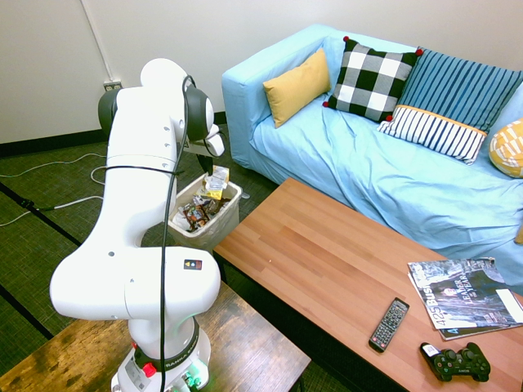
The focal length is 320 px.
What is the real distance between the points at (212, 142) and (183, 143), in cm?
17.3
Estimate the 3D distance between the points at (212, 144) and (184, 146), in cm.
17.6
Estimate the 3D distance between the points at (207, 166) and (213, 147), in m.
0.129
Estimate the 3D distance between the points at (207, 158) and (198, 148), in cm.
5.4
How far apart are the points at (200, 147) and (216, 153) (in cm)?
8.2
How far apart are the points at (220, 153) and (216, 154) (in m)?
0.013
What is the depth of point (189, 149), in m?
1.200
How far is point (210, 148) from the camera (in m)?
1.117
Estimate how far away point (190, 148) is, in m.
1.191
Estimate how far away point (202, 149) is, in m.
1.152
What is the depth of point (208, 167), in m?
1.207
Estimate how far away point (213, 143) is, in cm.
109.1
